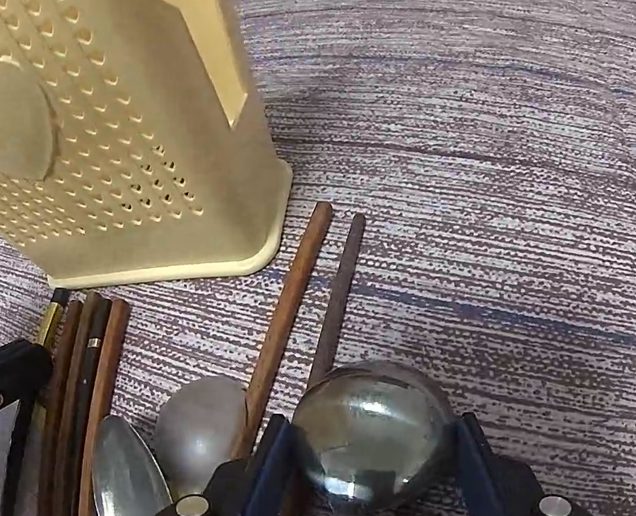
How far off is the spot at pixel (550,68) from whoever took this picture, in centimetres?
Somewhere near 21.1 centimetres.

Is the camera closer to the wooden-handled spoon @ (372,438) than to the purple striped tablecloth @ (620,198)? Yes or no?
yes

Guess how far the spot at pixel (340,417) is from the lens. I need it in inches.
About 4.3 inches from the camera.

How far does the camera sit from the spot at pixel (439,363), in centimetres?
Approximately 13.2 centimetres.

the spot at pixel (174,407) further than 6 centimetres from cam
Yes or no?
yes

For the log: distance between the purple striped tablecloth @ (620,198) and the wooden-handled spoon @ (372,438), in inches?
I get 5.6 inches.

